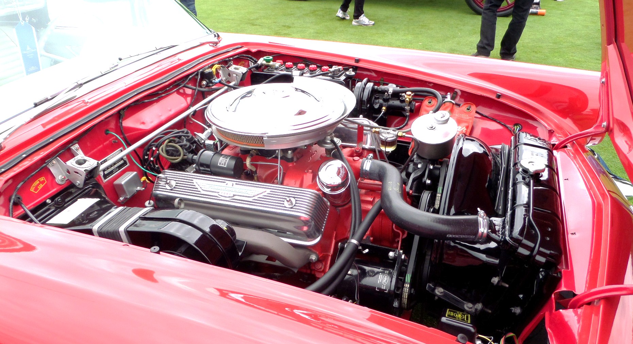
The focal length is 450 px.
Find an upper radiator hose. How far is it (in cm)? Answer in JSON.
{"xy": [417, 215], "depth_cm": 103.0}
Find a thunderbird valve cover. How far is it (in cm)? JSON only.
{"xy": [247, 204], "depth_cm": 120.3}
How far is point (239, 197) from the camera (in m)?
1.22
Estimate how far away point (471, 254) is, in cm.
107.3
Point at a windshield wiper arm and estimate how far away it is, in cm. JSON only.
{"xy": [152, 51], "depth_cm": 164.3}
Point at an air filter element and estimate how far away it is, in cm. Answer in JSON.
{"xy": [280, 113], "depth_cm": 128.6}
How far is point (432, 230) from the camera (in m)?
1.01
